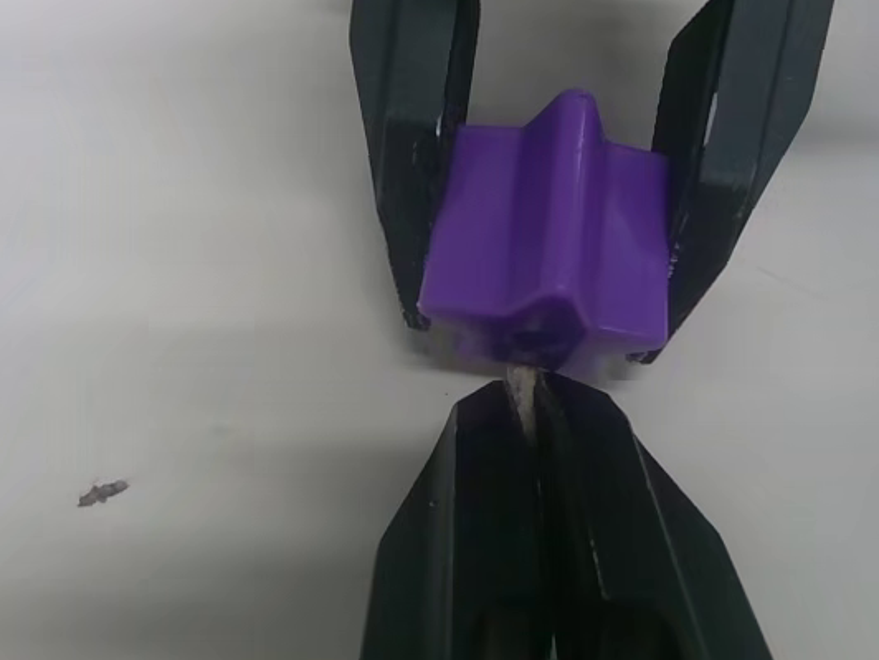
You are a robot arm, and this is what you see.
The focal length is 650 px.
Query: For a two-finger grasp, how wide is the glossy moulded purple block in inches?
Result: Close to 1.2 in.
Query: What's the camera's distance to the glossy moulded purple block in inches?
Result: The glossy moulded purple block sits about 3.1 in away.
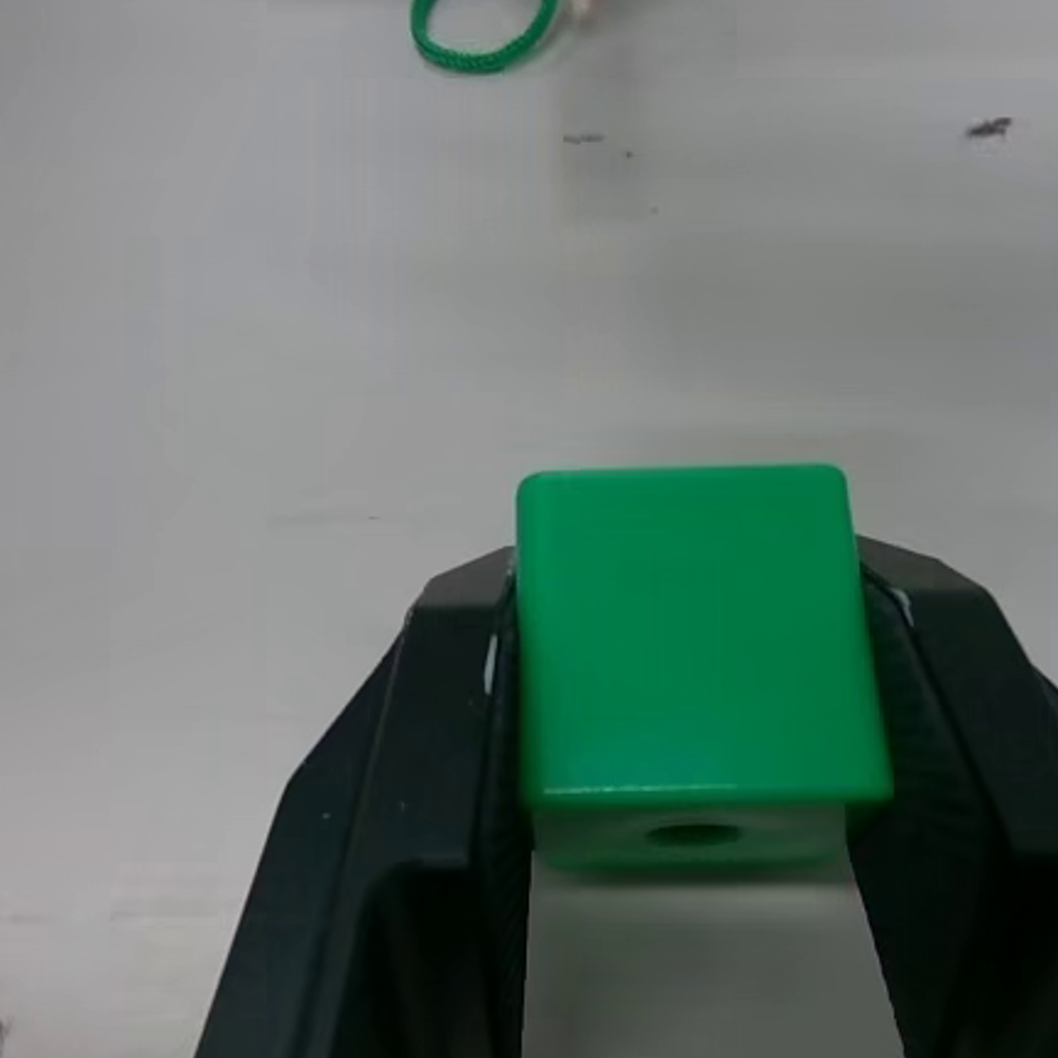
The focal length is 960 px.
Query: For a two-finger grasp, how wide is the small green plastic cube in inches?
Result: Close to 1.1 in.
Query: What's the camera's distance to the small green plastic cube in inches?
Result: The small green plastic cube sits about 2.9 in away.
